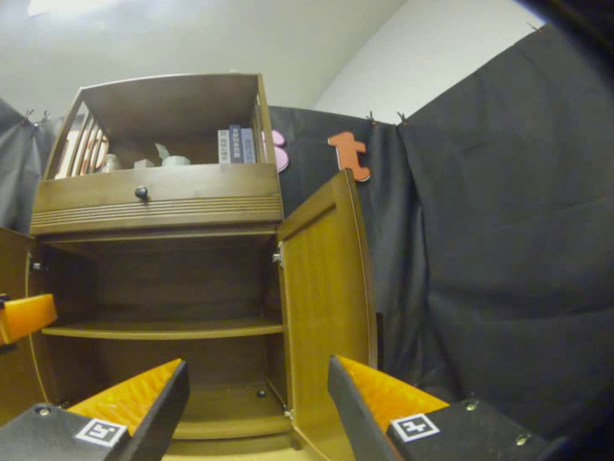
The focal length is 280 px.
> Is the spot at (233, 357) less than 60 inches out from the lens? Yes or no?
yes
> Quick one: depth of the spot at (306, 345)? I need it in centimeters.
40.5 centimeters
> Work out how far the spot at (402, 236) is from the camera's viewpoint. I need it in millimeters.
1023 millimeters
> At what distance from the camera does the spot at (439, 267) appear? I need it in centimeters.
98.3 centimeters
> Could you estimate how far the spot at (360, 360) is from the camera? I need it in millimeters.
254 millimeters
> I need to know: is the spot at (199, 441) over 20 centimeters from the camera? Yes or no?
yes
